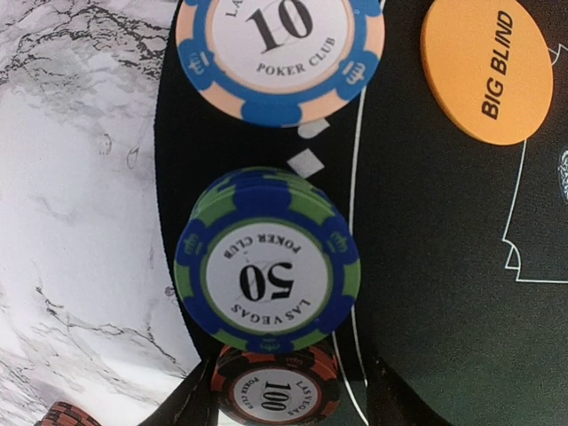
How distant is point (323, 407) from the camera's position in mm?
81

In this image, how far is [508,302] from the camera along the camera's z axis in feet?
0.287

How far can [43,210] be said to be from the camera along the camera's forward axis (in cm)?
8.0

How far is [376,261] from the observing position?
82 millimetres

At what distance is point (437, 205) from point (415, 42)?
0.149 ft

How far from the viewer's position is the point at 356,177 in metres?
0.075

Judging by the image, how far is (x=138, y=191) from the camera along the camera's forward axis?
0.079m

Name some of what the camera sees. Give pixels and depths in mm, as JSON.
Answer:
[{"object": "orange BIG BLIND button", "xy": [487, 72], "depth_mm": 63}]

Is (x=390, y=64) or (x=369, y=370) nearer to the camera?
(x=390, y=64)

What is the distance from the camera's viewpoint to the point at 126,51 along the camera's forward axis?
0.067m

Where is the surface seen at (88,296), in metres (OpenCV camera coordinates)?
(-0.073, 0.028, 0.089)

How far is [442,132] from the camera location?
7.2 centimetres

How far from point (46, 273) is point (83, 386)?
0.061 m

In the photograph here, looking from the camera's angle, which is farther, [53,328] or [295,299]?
[53,328]

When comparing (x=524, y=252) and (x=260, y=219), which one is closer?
(x=260, y=219)

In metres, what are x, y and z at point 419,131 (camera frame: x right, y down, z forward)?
(0.034, -0.023, 0.072)

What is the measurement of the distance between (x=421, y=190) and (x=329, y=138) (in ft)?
0.095

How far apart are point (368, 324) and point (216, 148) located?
2.69 inches
